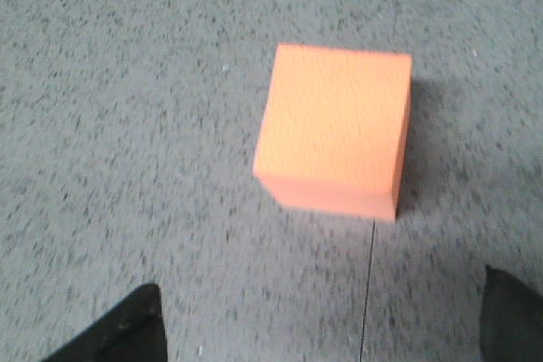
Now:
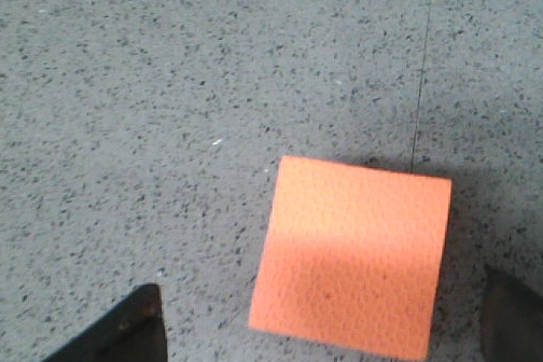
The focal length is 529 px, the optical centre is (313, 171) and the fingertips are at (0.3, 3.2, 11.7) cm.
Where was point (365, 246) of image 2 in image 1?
[344, 108]
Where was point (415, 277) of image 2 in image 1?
[384, 131]
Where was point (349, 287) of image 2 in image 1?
[332, 140]
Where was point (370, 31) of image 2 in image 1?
out of view
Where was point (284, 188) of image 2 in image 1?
[280, 67]
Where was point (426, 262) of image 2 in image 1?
[392, 119]
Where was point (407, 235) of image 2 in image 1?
[377, 99]
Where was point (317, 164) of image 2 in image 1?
[306, 49]
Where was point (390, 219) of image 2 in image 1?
[364, 87]
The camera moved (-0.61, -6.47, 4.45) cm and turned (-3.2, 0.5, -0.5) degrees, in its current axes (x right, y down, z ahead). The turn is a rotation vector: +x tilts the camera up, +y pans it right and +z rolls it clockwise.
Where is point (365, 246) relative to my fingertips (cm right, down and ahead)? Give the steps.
Same point in image 1: (344, 108)
Lens distortion: small
Corrected for the turn = (344, 108) rotated by (3.2, -0.5, 0.5) degrees = (340, 78)
Disparity in y = 78 - 246 = -168 px
Pixels from centre = 78 - 171 = -93 px
Depth = (focal length * move down - pixels from centre * move ahead) / disparity = (529 * (-6.47) - (-93) * 4.45) / (-168) = (-3422.63 - (-413.85)) / (-168) = -3008.78 / (-168) = 17.9 cm
Right of the camera = (x - centre x) * depth / focal length = (365 - 313) * 17.9 / 529 = 1.8 cm
Down from the camera = (y - centre y) * depth / focal length = (246 - 171) * 17.9 / 529 = 2.5 cm
Offset = (right, down, depth) - fingertips = (1.8, 2.5, 17.9) - (0.3, 3.2, 11.7) = (1.5, -0.7, 6.2) cm
If I closed now, would that point be between the fingertips? no
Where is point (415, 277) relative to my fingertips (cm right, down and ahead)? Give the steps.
Same point in image 1: (384, 131)
Lens distortion: small
Corrected for the turn = (384, 131) rotated by (3.2, -0.5, 0.5) degrees = (380, 102)
Disparity in y = 102 - 277 = -175 px
Pixels from centre = 102 - 171 = -69 px
Depth = (focal length * move down - pixels from centre * move ahead) / disparity = (529 * (-6.47) - (-69) * 4.45) / (-175) = (-3422.63 - (-307.05)) / (-175) = -3115.58 / (-175) = 17.8 cm
Right of the camera = (x - centre x) * depth / focal length = (415 - 313) * 17.8 / 529 = 3.4 cm
Down from the camera = (y - centre y) * depth / focal length = (277 - 171) * 17.8 / 529 = 3.6 cm
Offset = (right, down, depth) - fingertips = (3.4, 3.6, 17.8) - (0.3, 3.2, 11.7) = (3.1, 0.4, 6.1) cm
If I closed now, would that point be between the fingertips? no
